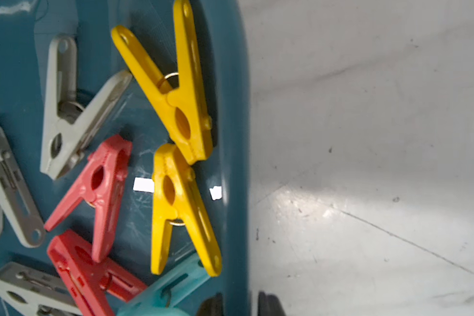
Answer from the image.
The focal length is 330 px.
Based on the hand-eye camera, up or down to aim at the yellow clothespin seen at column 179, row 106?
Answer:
Up
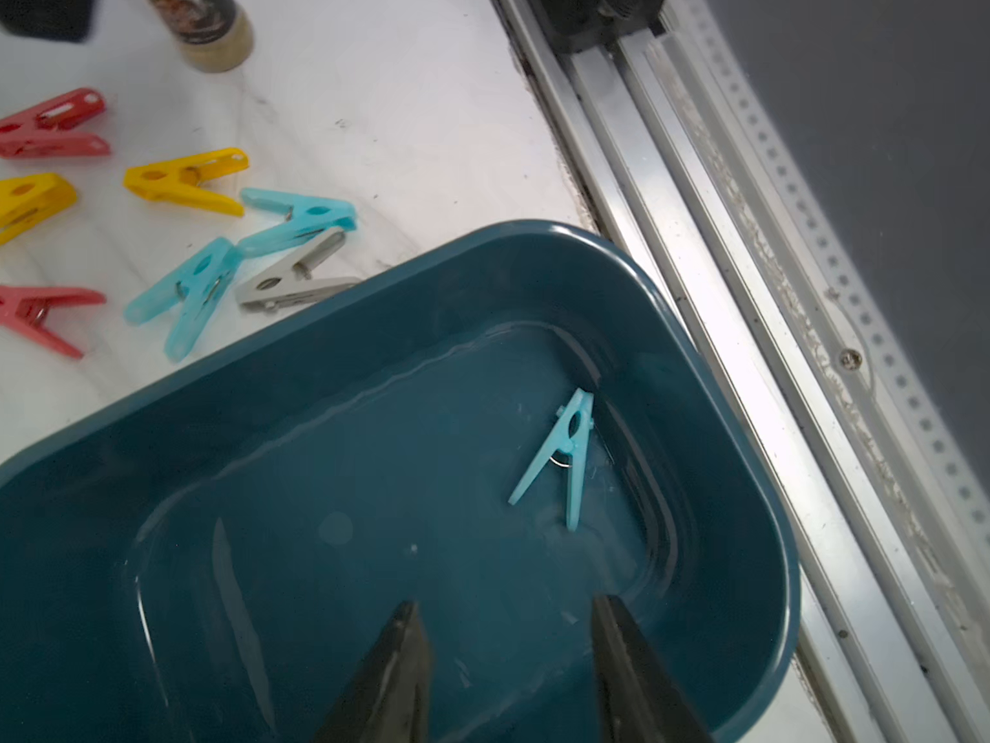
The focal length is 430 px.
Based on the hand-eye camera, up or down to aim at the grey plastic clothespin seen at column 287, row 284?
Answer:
Up
